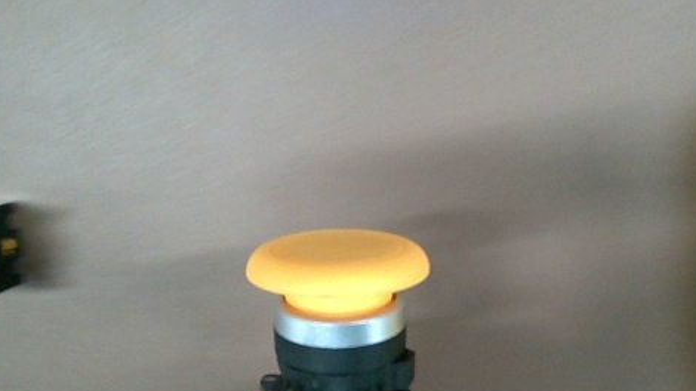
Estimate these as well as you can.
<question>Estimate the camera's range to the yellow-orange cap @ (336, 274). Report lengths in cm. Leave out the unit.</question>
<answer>11.6</answer>
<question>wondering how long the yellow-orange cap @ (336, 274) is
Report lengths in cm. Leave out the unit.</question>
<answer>3.9</answer>
